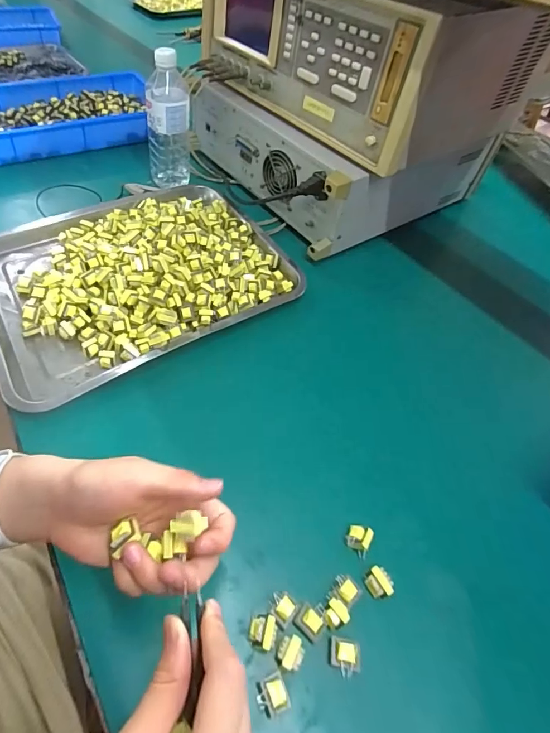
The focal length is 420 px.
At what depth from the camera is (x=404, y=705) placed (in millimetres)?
363

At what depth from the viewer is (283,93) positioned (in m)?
0.56

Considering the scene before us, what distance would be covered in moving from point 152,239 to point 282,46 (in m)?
0.33

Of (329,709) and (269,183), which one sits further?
(269,183)

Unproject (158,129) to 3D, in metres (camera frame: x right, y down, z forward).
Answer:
(-0.181, -0.373, 0.576)

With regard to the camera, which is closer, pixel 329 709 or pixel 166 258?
pixel 329 709

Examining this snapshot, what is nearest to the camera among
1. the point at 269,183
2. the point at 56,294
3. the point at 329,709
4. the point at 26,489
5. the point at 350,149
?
the point at 26,489

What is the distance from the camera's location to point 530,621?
1.329 feet

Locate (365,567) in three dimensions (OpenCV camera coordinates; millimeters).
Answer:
(70, 156, 401)

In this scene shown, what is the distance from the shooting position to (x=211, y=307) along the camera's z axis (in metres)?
0.50

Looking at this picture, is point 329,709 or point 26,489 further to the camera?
point 329,709

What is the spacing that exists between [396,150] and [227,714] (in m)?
0.52

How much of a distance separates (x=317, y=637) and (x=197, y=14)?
5.809 ft

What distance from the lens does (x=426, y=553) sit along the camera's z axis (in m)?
0.42

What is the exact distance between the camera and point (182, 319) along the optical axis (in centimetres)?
49.0

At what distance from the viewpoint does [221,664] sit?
236 millimetres

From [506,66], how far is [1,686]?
84.0 cm

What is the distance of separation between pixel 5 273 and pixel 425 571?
56.2cm

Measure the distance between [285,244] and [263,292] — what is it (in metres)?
0.13

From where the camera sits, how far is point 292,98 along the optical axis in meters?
0.55

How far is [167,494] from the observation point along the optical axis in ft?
0.97

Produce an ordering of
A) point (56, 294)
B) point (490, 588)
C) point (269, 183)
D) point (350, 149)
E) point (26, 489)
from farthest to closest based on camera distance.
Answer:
point (269, 183) → point (350, 149) → point (56, 294) → point (490, 588) → point (26, 489)

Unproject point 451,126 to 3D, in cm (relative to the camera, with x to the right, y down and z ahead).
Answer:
(22.7, -32.0, 52.8)
